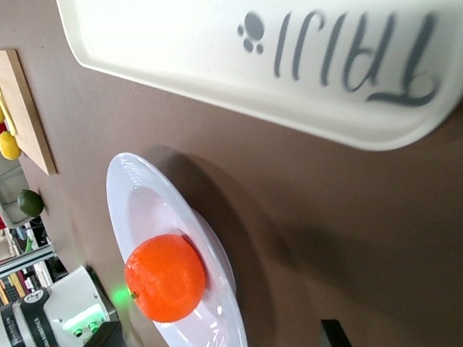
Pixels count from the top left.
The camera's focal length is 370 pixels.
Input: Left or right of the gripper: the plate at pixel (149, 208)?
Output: left
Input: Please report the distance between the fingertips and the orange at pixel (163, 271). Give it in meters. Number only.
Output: 0.143
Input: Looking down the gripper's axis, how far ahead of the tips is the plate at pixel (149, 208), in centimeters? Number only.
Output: 18.6
